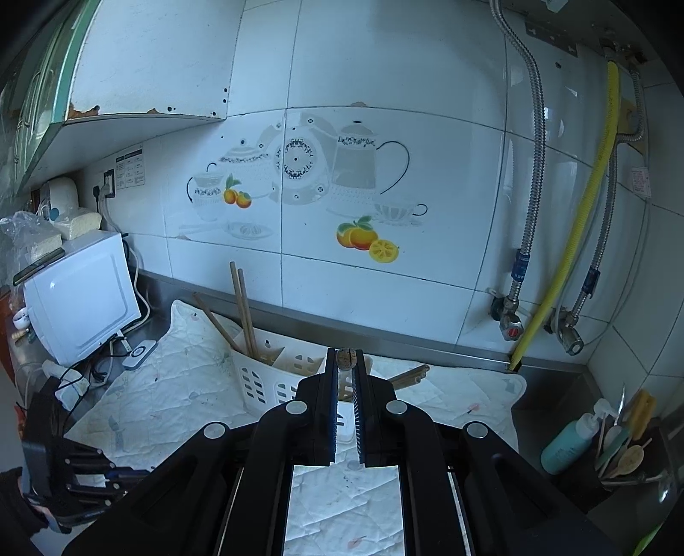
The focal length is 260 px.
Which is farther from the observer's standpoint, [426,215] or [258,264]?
[258,264]

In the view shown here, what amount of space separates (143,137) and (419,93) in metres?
0.542

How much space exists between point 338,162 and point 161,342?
0.545 metres

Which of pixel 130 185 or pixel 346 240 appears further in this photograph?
pixel 130 185

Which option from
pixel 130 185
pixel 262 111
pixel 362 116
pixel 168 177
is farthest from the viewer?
pixel 130 185

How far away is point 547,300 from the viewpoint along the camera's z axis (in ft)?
1.062

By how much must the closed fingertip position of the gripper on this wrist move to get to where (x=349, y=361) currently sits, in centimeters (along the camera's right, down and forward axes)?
(0.2, -0.5, -1.4)

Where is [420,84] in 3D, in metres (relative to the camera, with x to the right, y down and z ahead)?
(0.110, -0.288, 0.272)

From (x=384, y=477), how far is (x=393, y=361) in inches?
7.80

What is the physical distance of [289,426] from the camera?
7.0 centimetres

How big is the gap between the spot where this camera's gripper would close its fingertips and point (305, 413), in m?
0.055

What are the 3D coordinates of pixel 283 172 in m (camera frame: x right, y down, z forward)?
(-0.093, -0.190, 0.385)

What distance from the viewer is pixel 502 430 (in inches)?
14.50

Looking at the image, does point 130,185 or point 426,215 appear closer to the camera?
point 426,215

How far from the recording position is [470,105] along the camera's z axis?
265 mm

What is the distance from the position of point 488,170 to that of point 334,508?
507mm

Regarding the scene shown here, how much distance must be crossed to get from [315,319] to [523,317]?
373 mm

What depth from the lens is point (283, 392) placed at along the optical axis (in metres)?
0.334

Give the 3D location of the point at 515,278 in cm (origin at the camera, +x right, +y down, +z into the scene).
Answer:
(24.9, -1.8, 31.6)

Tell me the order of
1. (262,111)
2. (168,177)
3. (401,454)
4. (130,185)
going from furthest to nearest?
(130,185), (168,177), (262,111), (401,454)

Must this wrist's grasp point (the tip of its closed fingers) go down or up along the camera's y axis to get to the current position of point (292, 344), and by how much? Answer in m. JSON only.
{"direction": "down", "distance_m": 0.041}

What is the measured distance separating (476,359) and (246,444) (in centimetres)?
43.3

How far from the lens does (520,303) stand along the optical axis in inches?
14.19

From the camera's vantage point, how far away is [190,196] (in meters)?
0.452

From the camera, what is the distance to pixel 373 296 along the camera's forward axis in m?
0.436

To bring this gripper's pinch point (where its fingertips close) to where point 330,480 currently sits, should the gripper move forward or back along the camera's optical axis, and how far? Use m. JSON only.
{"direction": "forward", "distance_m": 0.172}

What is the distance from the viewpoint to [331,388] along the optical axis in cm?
9.1
